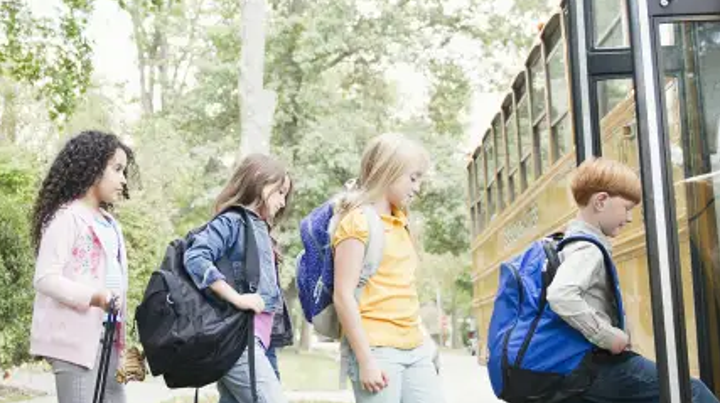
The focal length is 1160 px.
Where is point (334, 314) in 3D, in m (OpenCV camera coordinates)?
(-0.10, 0.43, 4.46)

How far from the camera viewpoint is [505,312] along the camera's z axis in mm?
4200

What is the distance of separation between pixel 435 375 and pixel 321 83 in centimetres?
2539

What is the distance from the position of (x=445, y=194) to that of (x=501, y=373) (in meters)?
27.1

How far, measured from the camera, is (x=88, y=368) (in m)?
4.33

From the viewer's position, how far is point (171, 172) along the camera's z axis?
87.8 feet

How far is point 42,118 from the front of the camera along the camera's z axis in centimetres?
2870

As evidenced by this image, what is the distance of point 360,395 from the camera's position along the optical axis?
4407 millimetres

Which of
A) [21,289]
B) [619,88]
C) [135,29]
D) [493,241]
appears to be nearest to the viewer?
[619,88]

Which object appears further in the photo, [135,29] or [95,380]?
[135,29]

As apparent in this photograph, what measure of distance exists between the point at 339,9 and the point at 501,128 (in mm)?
17620

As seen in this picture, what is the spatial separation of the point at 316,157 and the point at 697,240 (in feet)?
85.2

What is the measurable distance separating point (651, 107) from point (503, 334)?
1.02 metres

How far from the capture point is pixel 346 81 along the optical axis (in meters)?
30.4

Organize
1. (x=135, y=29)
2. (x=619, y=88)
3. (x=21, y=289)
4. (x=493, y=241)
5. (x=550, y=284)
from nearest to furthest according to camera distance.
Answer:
(x=550, y=284) < (x=619, y=88) < (x=493, y=241) < (x=21, y=289) < (x=135, y=29)

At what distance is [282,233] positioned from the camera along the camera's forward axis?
30.7 m

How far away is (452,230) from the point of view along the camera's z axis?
31.5m

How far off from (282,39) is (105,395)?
2527 centimetres

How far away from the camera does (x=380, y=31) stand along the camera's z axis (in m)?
28.7

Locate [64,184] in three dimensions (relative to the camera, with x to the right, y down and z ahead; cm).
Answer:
(-116, -7, 451)

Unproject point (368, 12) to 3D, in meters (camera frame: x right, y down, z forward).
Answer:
(0.19, -4.64, 28.91)

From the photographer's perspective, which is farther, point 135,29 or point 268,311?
point 135,29
